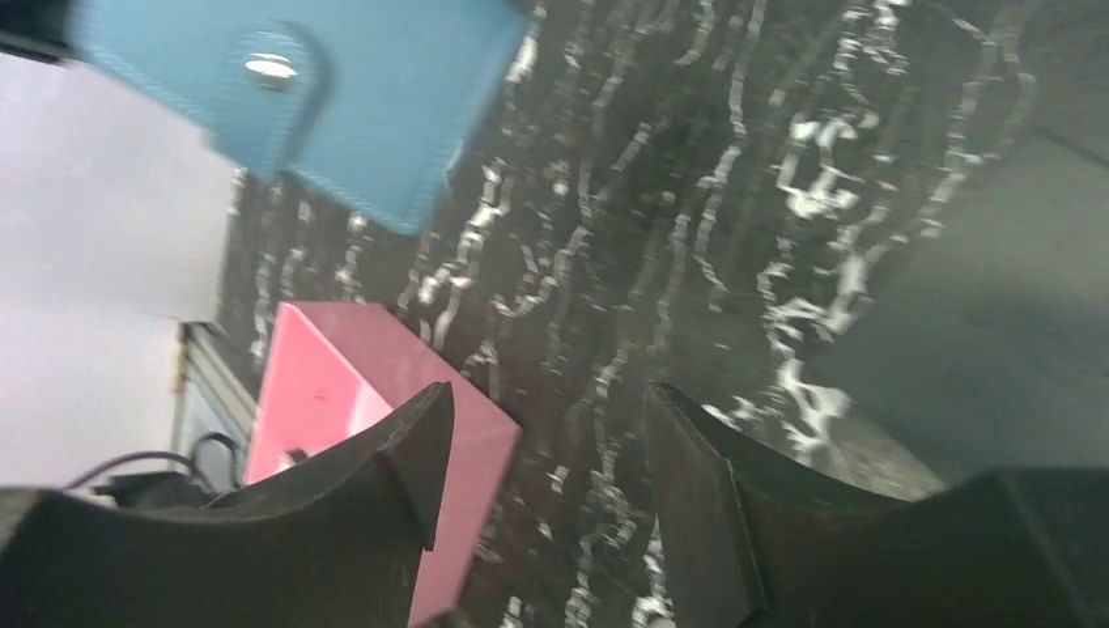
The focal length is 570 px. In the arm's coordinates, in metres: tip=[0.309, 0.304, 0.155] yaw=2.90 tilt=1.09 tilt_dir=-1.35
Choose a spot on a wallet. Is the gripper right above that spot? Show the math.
Wallet: at (302, 92)
Spot straight below the gripper: (735, 368)
Error right in the image ≈ -0.040 m
Error up in the image ≈ 0.077 m
Image right, in the arm's axes = (cos(yaw), sin(yaw)) = (cos(2.90), sin(2.90)) = (-0.971, 0.239)
Image up, in the arm's axes = (-sin(yaw), cos(yaw)) = (-0.239, -0.971)
Move = error right × image right + error up × image up = -0.040 × (-0.971, 0.239) + 0.077 × (-0.239, -0.971) = (0.020, -0.084) m
New position = tip + move = (0.309, 0.304) + (0.020, -0.084) = (0.329, 0.220) m
Distance to move = √(0.020² + (-0.084)²) = 0.086 m
Lined up (within 0.02 m)? 0.086 ≥ 0.02, so no
